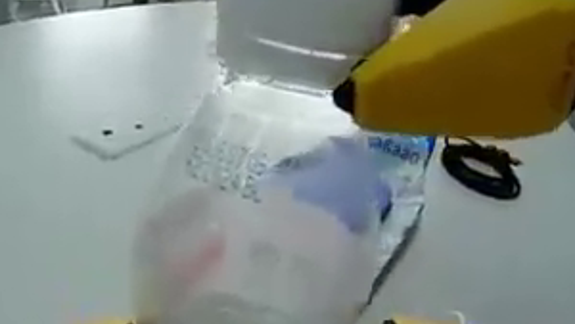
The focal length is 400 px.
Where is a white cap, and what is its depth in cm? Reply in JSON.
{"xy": [298, 18], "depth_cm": 5.9}
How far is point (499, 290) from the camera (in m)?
0.247
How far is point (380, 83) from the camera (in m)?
0.063
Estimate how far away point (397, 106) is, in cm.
6.5
